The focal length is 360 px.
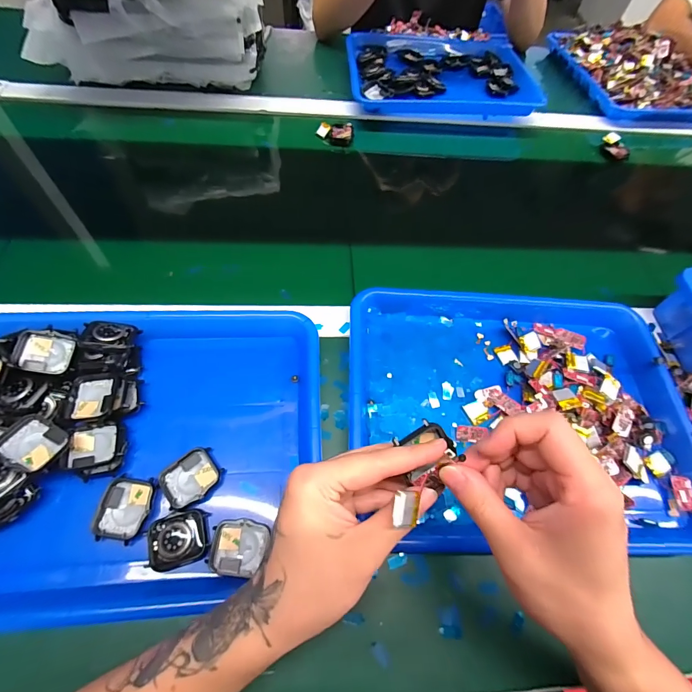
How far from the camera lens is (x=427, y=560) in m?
0.295

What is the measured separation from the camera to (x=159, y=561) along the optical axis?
0.884 feet

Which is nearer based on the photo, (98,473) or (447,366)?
(98,473)

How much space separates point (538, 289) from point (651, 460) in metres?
0.544

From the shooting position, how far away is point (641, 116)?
646 mm

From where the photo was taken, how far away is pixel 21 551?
276mm

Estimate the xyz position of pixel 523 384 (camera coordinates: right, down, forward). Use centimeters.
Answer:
(18.5, 4.0, 37.0)

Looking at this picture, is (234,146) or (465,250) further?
(465,250)

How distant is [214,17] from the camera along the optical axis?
494 millimetres

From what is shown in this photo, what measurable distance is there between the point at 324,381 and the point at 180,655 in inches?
8.96

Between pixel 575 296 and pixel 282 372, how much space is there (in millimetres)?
662

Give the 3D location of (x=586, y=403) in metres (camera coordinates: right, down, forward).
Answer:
(0.221, 0.053, 0.327)

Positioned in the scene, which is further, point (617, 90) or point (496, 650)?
point (617, 90)

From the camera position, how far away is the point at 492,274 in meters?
0.896

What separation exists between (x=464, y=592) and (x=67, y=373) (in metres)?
0.385

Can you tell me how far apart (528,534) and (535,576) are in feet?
0.061

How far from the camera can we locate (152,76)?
0.561 m

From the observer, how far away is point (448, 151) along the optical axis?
0.659 m

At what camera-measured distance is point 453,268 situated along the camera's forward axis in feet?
3.145

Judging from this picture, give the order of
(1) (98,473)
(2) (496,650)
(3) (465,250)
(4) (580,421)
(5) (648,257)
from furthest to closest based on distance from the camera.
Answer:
(3) (465,250)
(5) (648,257)
(4) (580,421)
(1) (98,473)
(2) (496,650)

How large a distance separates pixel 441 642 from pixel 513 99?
74.6 centimetres

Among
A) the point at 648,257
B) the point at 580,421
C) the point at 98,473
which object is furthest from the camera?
the point at 648,257

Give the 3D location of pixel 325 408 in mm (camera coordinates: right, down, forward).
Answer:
(-20, 62, 351)
